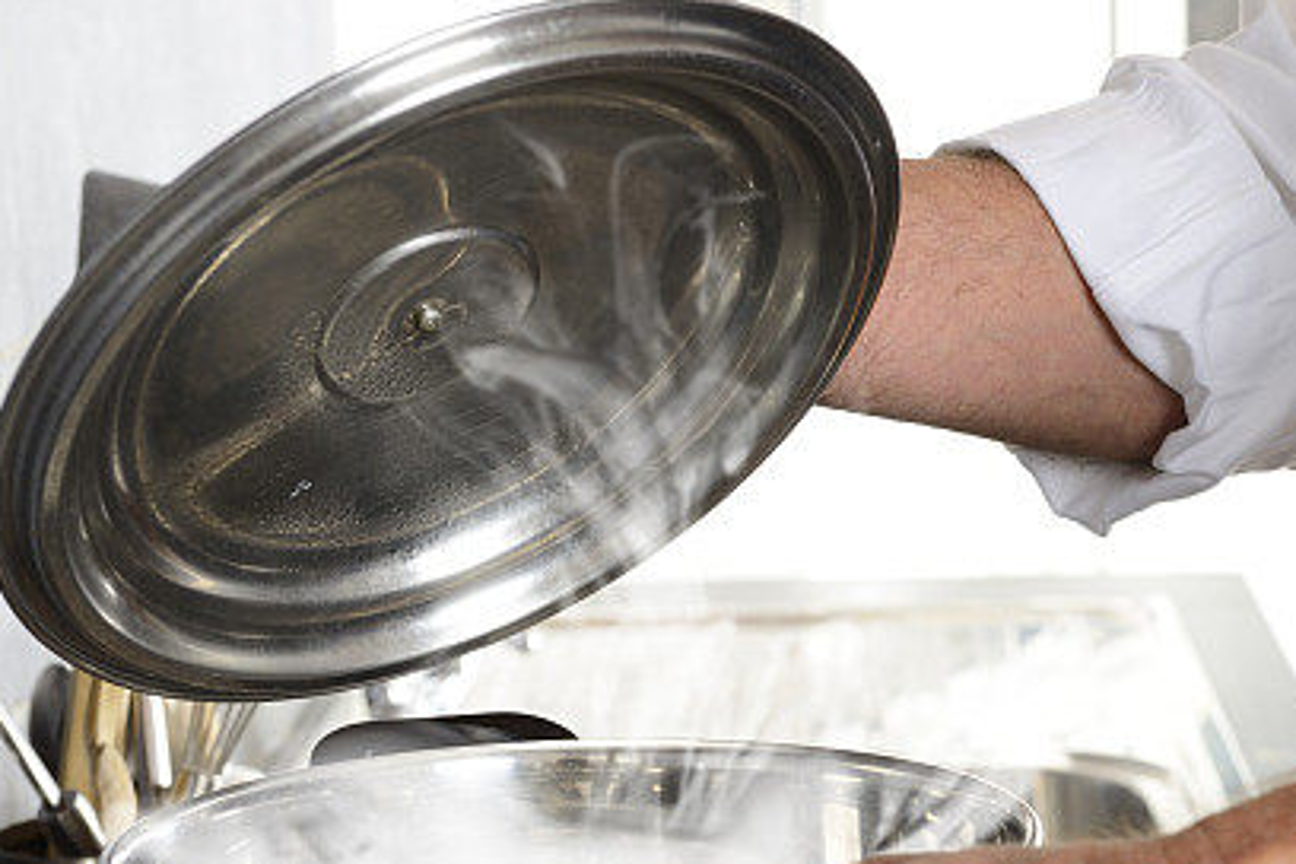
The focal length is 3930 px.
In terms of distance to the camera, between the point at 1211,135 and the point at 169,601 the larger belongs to the point at 1211,135.
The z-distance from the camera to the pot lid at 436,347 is 105.7 cm.
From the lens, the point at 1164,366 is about 127.3 cm away.
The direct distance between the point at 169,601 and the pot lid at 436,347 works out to 9.9 cm.
